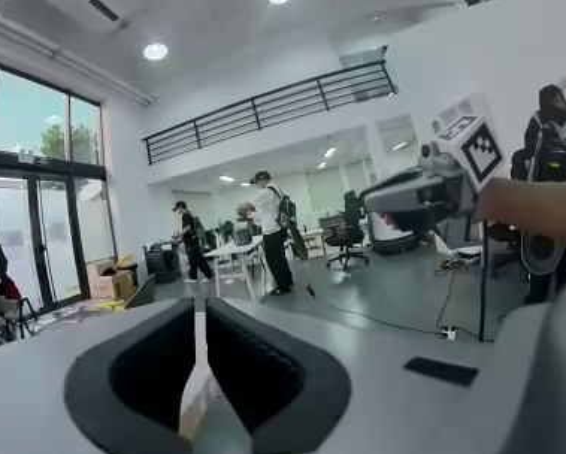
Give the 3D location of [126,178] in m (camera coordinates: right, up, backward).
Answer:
(-3.439, 1.030, -4.109)

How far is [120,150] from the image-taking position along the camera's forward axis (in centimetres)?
393.4

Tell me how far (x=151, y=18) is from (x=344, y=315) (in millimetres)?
5843

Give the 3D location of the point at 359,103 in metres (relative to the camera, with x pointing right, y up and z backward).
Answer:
(1.712, 2.439, -4.433)

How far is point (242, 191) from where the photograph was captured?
764.3cm

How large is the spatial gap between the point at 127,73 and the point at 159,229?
4.199 meters

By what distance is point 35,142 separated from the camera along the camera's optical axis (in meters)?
2.078

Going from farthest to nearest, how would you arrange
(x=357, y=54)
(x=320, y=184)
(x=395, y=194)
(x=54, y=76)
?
1. (x=320, y=184)
2. (x=357, y=54)
3. (x=54, y=76)
4. (x=395, y=194)

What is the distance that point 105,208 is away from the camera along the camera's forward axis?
3769mm

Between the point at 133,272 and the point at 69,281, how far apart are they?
123.0 cm

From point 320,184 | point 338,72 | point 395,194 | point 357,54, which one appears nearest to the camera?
point 395,194

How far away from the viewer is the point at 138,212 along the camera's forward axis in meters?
4.446

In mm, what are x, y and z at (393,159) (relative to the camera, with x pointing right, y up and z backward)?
(3647, 2035, -7275)

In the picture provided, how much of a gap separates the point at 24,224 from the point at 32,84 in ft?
8.961

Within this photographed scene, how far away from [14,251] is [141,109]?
187.06 inches

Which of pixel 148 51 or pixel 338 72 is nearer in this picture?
pixel 148 51

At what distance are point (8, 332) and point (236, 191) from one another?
7.050m

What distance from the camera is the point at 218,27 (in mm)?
3649

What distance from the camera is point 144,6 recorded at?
96.47 inches

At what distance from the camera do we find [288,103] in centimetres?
447.5

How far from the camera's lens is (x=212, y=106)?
15.033 ft

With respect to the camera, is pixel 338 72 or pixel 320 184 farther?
pixel 320 184

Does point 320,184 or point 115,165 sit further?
point 320,184
